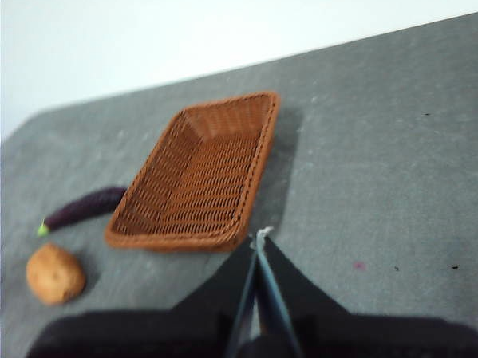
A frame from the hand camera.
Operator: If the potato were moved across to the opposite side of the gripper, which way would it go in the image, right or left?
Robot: Right.
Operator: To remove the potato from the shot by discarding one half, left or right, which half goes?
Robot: Left.
